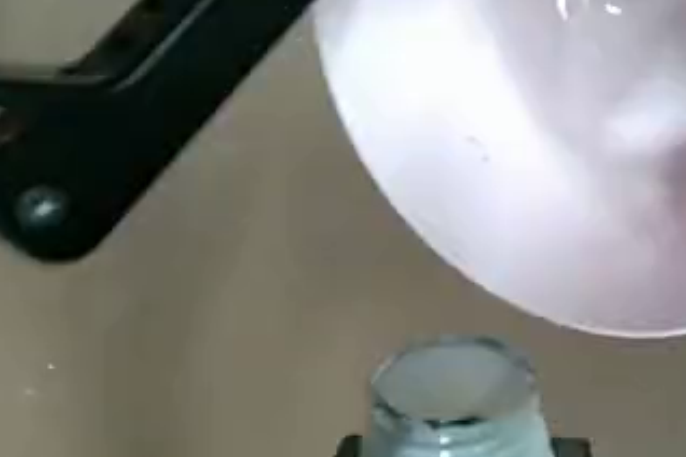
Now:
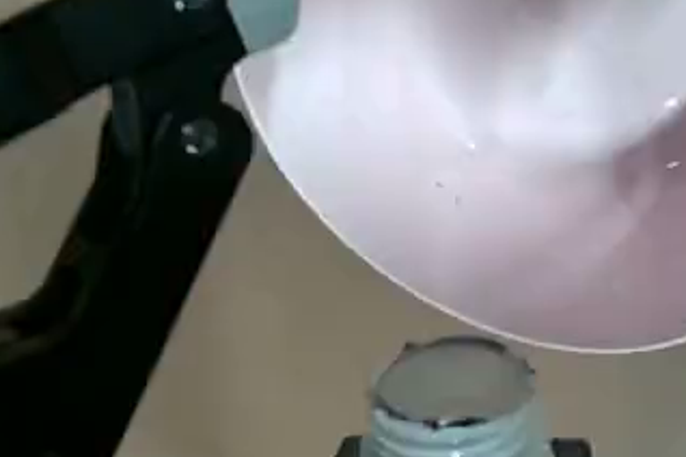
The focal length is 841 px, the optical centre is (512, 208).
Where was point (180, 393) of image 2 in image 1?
[142, 400]
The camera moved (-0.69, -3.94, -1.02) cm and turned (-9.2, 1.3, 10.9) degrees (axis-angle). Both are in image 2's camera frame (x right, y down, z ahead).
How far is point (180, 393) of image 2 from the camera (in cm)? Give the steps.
Match in image 1: (142, 400)
Lens distortion: small
Without the rotation = (142, 400) rotated by (9.2, -1.3, -10.9) degrees = (160, 330)
Shift in y = 330 - 393 = -63 px
Pixels from centre = 330 - 208 = 122 px
Depth = (focal length * move down - pixels from centre * move ahead) / shift = (841 * (-3.94) - 122 * (-1.02)) / (-63) = (-3313.54 - (-124.44)) / (-63) = -3189.1 / (-63) = 50.6 cm
